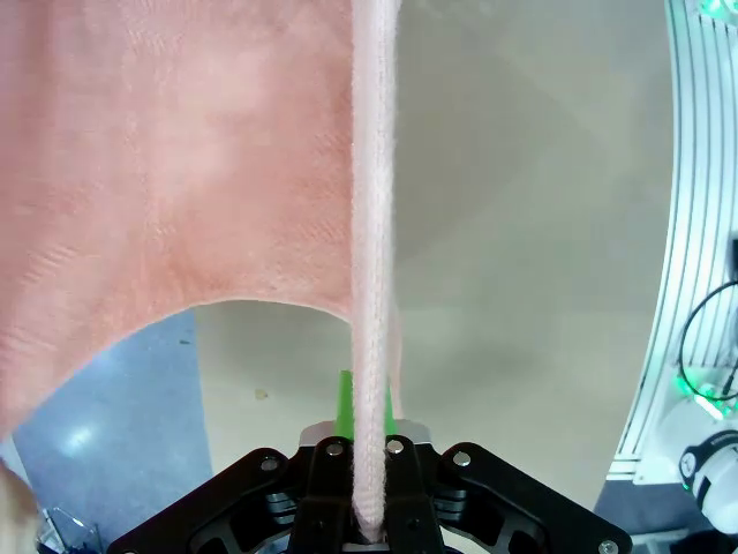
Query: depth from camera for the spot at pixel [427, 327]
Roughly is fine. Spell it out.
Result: Forty-nine centimetres.
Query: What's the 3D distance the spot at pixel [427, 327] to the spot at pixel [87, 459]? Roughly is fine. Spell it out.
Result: Two hundred sixty-two centimetres.
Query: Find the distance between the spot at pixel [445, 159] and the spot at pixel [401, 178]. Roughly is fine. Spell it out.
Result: Five centimetres.
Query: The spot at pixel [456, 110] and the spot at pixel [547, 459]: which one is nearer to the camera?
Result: The spot at pixel [456, 110].
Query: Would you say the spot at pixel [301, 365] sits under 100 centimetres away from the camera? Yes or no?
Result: Yes.
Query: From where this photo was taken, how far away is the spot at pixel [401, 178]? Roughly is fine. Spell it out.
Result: Forty-five centimetres.
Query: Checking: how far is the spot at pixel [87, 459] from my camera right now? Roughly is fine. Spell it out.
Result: Two hundred four centimetres.
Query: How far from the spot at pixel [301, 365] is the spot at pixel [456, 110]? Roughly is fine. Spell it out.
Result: Thirty-six centimetres.
